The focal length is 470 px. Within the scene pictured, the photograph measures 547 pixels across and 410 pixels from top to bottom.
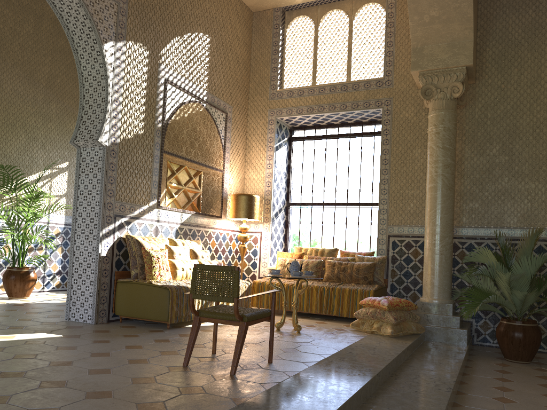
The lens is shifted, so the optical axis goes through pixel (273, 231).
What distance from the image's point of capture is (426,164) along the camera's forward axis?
10784 millimetres

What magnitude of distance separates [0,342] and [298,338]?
14.2ft

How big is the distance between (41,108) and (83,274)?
269 inches

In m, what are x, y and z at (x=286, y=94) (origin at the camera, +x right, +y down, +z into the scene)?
(0.34, -3.60, 12.42)

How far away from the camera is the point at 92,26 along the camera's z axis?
26.2ft

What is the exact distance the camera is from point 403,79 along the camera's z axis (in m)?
11.1

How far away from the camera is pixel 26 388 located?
173 inches

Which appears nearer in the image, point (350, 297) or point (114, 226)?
point (114, 226)

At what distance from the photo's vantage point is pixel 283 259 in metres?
11.4

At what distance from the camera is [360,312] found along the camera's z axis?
8935mm

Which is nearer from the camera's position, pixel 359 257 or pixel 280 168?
pixel 359 257

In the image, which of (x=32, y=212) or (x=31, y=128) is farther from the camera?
(x=31, y=128)

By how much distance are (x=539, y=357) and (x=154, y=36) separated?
9.80 m

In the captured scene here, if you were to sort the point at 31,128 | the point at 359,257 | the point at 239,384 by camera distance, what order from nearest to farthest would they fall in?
the point at 239,384 → the point at 359,257 → the point at 31,128

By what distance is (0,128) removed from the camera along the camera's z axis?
11.9 metres

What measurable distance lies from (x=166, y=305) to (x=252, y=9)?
350 inches

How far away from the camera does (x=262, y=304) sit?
35.6 feet

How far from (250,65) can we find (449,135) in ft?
19.4

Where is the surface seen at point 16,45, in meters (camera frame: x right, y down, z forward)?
(-6.63, -4.79, 12.18)

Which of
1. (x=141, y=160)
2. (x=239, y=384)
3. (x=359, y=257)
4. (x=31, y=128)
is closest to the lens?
(x=239, y=384)

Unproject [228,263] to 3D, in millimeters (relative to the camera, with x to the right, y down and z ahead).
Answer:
(-1148, 826, 12176)

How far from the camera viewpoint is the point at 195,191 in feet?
36.8

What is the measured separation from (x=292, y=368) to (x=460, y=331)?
4.74 meters
